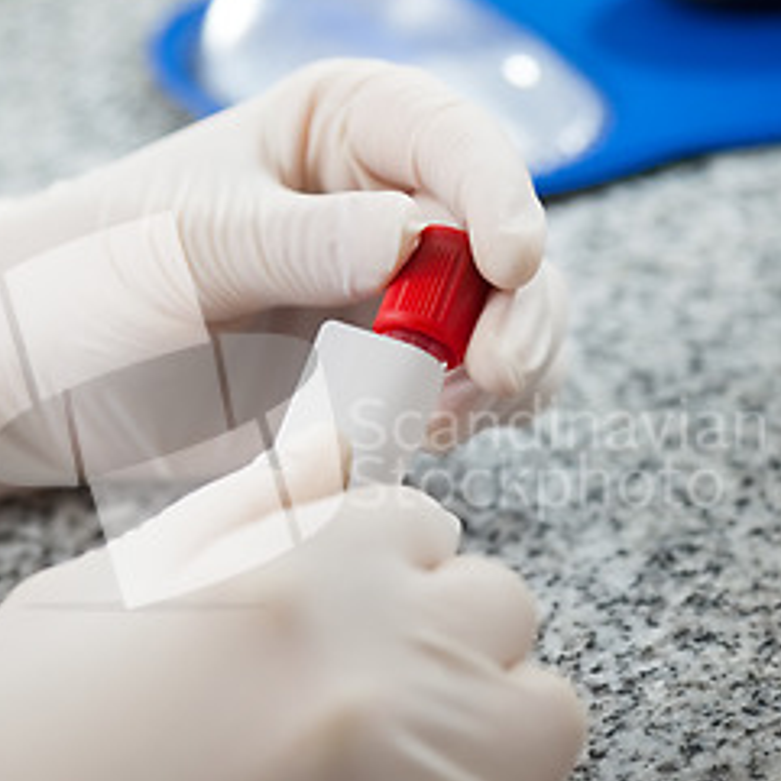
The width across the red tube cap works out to 1.8cm.
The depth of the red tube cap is 45.5cm.
